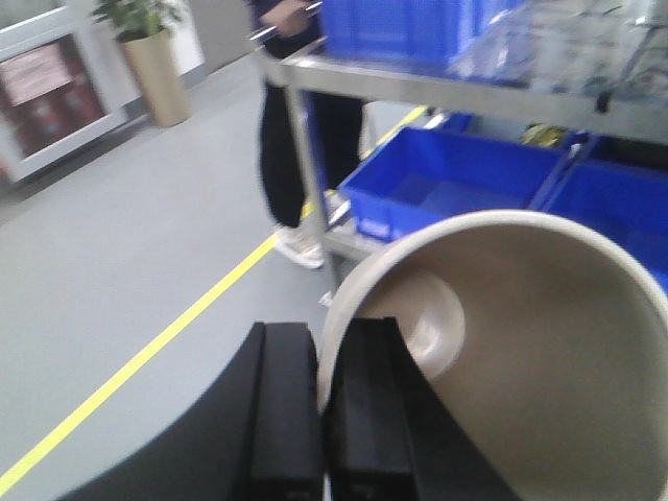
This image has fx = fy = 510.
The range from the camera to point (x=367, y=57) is 1.10 meters.
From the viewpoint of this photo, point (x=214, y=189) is 2.48 meters away.
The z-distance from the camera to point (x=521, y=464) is 0.15 meters.
